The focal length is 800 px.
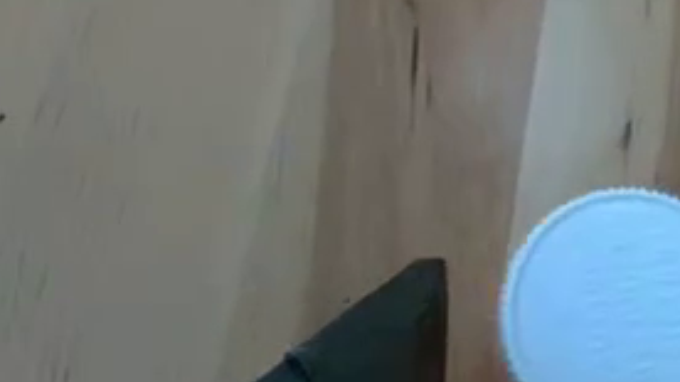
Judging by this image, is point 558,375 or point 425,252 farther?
point 425,252

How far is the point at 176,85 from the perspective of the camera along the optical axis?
0.534ft

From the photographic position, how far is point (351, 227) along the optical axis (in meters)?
0.153

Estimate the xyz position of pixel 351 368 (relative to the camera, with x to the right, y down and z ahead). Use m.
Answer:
(0.001, 0.016, 0.075)

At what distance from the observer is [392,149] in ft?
0.511

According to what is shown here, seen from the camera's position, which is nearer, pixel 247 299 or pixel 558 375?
pixel 558 375

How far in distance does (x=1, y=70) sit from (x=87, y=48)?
16mm

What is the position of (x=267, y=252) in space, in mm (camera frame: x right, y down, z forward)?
(-13, 11, 154)

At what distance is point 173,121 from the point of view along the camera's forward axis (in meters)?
0.161

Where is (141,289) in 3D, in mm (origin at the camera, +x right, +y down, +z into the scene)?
(-34, 17, 154)

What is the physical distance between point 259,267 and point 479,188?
0.141 ft

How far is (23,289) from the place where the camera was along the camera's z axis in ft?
0.513

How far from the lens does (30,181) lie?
0.528 feet

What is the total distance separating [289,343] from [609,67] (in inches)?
3.22

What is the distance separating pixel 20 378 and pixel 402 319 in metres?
0.092

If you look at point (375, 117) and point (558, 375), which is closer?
point (558, 375)

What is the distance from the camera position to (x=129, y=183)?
159mm

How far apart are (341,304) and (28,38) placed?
0.260ft

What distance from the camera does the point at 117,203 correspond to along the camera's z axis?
6.24 inches

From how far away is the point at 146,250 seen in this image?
156 millimetres
